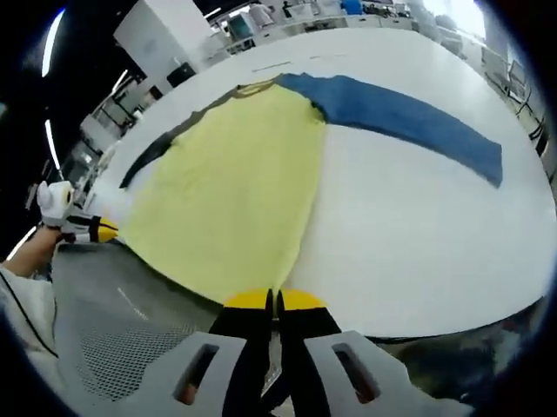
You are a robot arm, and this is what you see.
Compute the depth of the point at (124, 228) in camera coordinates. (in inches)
about 11.9 in
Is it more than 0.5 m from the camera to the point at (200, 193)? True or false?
false
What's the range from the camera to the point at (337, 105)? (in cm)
about 22.1 cm
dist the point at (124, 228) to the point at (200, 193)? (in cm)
about 24.5 cm
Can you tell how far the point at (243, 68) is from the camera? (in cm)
about 53.3 cm
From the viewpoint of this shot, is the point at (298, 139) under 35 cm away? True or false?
true
